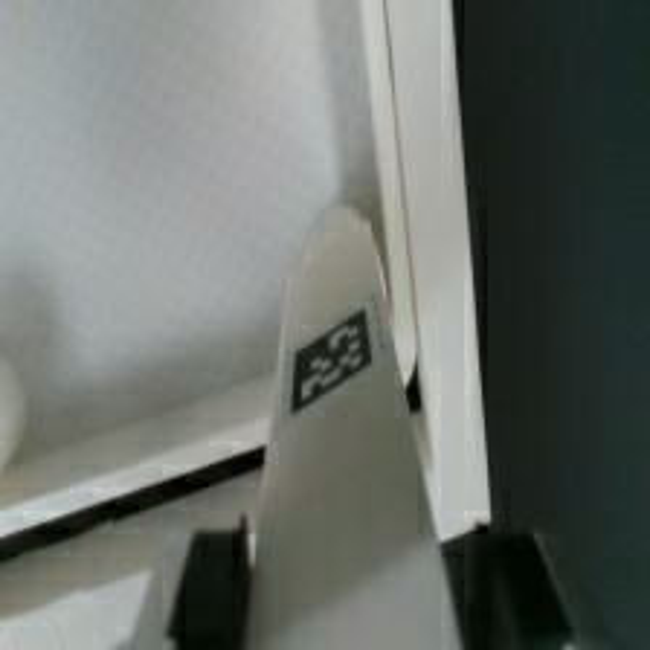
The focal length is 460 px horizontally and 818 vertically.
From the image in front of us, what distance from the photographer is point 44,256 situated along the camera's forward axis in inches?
7.99

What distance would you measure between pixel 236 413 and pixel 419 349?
7.8cm

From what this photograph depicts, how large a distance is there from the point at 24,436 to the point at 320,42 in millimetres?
173

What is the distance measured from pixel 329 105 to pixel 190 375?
9.4 centimetres

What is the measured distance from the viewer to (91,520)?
0.735 ft

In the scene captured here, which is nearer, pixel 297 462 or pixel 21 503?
pixel 297 462

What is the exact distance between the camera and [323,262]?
0.529 feet

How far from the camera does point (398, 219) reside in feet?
0.569

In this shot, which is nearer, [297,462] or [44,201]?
[297,462]

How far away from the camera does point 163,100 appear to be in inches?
7.49

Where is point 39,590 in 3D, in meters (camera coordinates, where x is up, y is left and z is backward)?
(-0.069, 0.131, -0.207)

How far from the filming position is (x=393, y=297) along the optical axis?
179 mm

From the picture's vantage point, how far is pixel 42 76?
18.9cm

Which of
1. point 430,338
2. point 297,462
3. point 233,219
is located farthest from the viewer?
point 233,219

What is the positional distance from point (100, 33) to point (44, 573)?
140 millimetres

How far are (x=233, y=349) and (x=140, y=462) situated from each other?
4.7 centimetres

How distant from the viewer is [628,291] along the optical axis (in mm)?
205

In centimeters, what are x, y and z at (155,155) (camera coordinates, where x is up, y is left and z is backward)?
(3.9, 7.4, -19.5)

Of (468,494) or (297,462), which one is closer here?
(297,462)

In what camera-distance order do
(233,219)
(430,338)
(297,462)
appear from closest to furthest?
(297,462) → (430,338) → (233,219)

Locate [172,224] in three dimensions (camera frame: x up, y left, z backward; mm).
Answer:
(23, 68, -200)

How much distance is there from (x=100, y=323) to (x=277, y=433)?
5.46 inches

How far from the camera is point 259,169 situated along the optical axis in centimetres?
19.5
